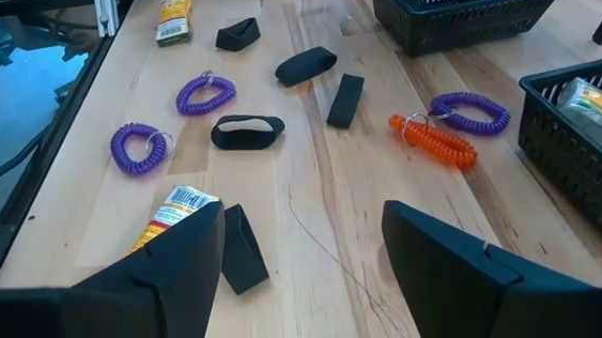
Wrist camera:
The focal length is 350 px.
Prompt: In a selfie-style mirrored version of this photo, is the purple coil at column 443, row 105 on the left side?
Response: yes

Prompt: If the gripper moved sideways into the orange coil at column 454, row 152, which side of the gripper, right or left, would trail behind the contact, as the camera sees it?
Response: left

